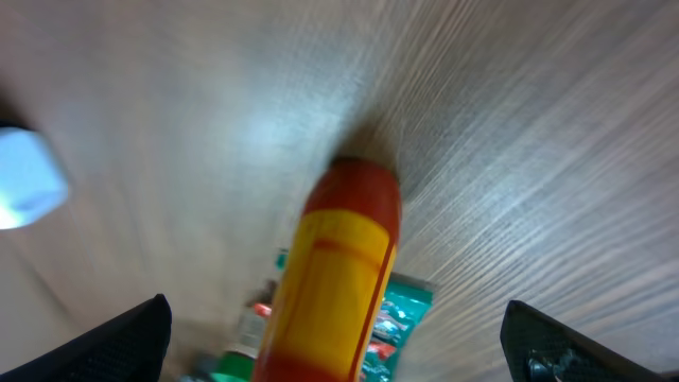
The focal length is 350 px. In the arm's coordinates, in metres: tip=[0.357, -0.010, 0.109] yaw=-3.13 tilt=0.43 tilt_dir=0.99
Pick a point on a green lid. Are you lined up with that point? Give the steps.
Green lid: at (237, 364)
Spot straight below the gripper: (397, 96)
Error right in the image ≈ -0.121 m
Error up in the image ≈ -0.293 m
Image right, in the arm's axes = (cos(yaw), sin(yaw)) = (cos(-3.13), sin(-3.13)) = (-1.000, -0.012)
Image up, in the arm's axes = (-sin(yaw), cos(yaw)) = (0.012, -1.000)
Move = error right × image right + error up × image up = -0.121 × (-1.000, -0.012) + (-0.293) × (0.012, -1.000) = (0.117, 0.294) m
New position = tip + move = (0.357, -0.010) + (0.117, 0.294) = (0.474, 0.284) m
Distance to move = √(0.117² + 0.294²) = 0.316 m
Lined up (within 0.02 m)? 0.316 ≥ 0.02, so no
